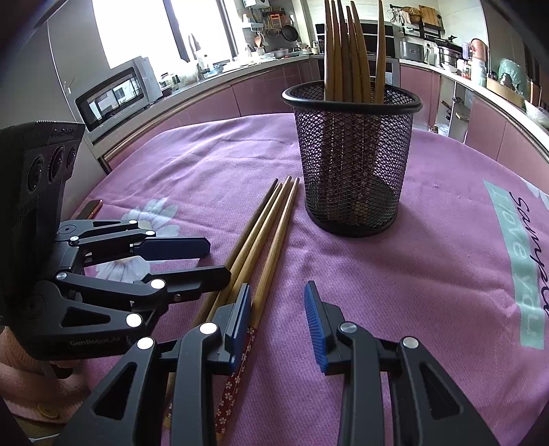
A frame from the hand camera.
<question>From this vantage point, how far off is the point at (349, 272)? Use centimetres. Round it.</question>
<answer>13</answer>
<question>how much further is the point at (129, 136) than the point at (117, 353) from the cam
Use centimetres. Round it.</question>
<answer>44</answer>
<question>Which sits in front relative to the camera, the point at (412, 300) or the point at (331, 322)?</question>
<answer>point at (331, 322)</answer>
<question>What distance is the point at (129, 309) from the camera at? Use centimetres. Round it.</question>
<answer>8</answer>
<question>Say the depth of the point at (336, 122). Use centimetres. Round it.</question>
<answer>9</answer>
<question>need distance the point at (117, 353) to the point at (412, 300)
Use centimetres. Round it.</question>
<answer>16</answer>
